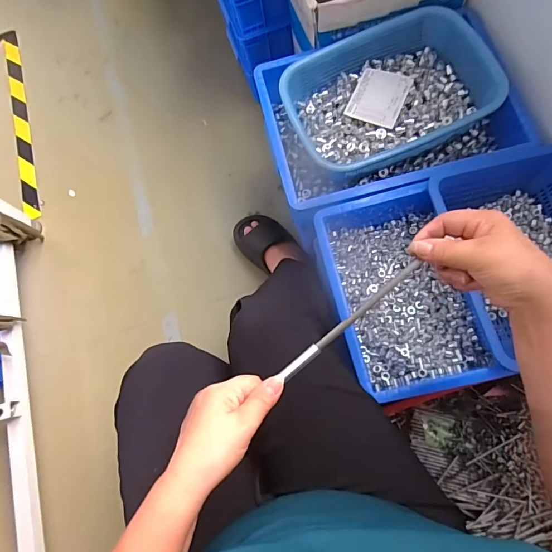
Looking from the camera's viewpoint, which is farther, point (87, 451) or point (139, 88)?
point (139, 88)

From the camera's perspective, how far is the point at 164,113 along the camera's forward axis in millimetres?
1141

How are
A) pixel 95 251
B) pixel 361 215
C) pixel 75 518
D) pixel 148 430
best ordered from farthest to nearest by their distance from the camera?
pixel 95 251
pixel 75 518
pixel 361 215
pixel 148 430

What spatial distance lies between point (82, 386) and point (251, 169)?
69.1 cm

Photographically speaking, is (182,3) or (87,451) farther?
(182,3)

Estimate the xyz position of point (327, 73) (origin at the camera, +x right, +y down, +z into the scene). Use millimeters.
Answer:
(96, -382, 747)

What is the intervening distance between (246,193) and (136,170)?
1.060 feet

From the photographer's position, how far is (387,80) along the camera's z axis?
71.2cm

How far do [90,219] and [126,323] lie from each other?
0.30 metres

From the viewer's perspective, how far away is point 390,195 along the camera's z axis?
0.63 metres

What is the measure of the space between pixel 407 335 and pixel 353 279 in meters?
0.13

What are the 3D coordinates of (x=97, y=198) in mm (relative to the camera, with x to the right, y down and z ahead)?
(-483, -211, 1076)

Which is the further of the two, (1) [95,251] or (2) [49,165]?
(2) [49,165]

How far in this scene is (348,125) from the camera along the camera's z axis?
27.97 inches

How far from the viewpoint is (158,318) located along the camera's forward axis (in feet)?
3.14

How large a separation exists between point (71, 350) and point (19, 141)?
2.080 ft

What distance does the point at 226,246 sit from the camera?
38.87 inches

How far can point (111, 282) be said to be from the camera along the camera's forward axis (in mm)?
989

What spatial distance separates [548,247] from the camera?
634mm

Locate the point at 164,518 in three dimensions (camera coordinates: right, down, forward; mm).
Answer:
(-89, 194, 317)

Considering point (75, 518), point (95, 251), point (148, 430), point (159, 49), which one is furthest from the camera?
point (159, 49)

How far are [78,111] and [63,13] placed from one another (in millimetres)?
392

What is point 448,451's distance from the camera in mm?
679
